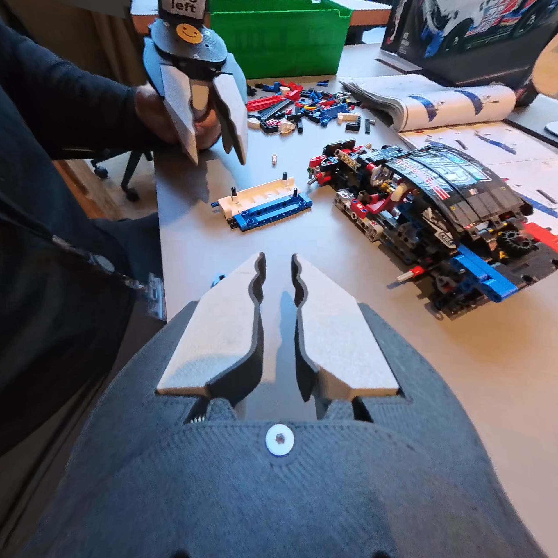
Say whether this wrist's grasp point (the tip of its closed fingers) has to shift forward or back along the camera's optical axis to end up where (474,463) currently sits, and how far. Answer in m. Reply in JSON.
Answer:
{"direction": "back", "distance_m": 0.103}

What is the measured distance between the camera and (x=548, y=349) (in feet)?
0.581

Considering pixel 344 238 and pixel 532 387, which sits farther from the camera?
pixel 344 238

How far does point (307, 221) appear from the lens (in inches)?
10.24

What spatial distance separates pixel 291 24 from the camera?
0.466 metres

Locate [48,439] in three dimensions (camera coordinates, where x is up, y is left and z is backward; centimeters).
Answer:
(-14.6, 21.0, -21.3)

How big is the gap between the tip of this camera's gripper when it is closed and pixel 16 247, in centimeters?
20.4

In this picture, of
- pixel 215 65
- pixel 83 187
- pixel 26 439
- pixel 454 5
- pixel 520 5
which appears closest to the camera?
pixel 26 439

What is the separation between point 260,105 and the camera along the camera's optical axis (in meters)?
0.434

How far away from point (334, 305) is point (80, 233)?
0.289 m

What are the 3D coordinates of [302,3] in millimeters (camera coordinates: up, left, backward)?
(685, -58, -582)

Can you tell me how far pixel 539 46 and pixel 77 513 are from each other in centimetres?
70.8

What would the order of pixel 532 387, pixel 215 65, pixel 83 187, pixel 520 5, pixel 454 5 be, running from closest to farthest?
pixel 532 387 < pixel 215 65 < pixel 520 5 < pixel 454 5 < pixel 83 187

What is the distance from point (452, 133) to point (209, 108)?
371mm

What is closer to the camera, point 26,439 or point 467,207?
point 467,207

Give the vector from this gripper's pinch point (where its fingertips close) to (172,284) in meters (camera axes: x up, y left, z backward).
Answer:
(-0.019, 0.095, -0.057)

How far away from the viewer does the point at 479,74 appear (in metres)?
0.469

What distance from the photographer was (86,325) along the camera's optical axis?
0.751 feet

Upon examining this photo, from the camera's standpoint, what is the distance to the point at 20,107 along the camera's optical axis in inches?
11.46

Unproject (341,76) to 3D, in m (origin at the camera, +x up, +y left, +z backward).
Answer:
(0.472, -0.146, -0.546)

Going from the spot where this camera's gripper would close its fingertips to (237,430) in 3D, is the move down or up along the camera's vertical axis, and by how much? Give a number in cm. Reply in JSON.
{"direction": "down", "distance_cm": 4.7}

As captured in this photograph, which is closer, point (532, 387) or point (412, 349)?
point (412, 349)

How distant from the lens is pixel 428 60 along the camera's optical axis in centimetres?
56.7

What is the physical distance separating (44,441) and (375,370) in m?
0.305

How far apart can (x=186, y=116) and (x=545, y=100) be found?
696mm

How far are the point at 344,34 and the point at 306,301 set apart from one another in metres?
0.672

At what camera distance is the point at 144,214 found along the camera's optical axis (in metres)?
1.307
